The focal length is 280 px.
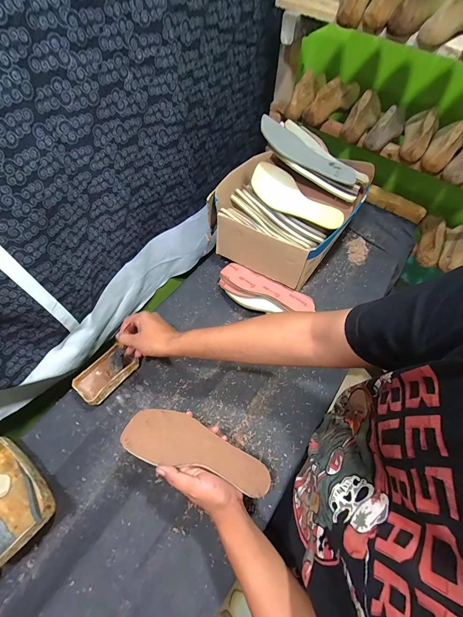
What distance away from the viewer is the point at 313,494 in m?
0.357

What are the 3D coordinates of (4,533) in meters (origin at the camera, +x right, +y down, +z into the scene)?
(-0.372, 0.370, 0.460)

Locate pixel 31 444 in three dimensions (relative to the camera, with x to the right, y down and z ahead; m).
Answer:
(-0.384, 0.261, 0.539)

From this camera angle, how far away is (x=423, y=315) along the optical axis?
0.271m

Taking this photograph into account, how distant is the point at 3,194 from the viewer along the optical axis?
44.6cm

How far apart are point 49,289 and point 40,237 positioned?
0.119m

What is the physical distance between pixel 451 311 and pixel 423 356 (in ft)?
0.148

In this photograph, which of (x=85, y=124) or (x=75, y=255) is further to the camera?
(x=75, y=255)

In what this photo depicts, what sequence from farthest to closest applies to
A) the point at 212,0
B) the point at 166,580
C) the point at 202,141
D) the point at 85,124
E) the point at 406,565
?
the point at 202,141 > the point at 212,0 > the point at 85,124 > the point at 166,580 > the point at 406,565

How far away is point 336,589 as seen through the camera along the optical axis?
258 mm

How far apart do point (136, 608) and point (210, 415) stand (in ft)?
1.007

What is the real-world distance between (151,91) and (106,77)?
10.6 centimetres

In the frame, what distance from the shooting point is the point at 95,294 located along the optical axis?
73.9 centimetres

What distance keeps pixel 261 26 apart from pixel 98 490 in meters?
1.156

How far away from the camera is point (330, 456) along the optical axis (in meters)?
0.363

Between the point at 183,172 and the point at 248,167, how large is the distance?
0.183m

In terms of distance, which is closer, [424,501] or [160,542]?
[424,501]

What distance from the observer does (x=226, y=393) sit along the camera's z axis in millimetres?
611

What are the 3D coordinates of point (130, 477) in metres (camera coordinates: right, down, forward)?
(-0.195, 0.324, 0.539)

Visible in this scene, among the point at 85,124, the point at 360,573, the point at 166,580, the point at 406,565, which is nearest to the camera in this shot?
the point at 406,565

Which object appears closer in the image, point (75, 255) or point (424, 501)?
point (424, 501)

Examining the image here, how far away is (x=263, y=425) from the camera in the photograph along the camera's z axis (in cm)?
58.3

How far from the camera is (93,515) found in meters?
0.513
